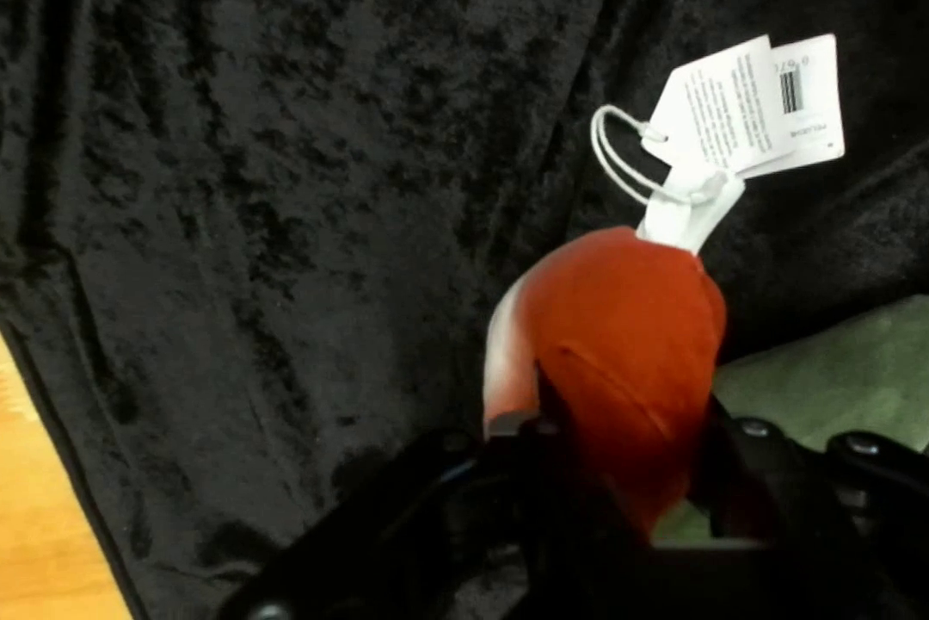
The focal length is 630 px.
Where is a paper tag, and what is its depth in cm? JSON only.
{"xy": [716, 113], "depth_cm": 17.5}
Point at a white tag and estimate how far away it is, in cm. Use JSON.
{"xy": [804, 61], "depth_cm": 17.0}
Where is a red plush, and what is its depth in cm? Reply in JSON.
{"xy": [610, 315], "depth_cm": 13.5}
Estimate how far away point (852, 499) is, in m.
0.12
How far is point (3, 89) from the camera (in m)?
0.19
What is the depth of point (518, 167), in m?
0.18
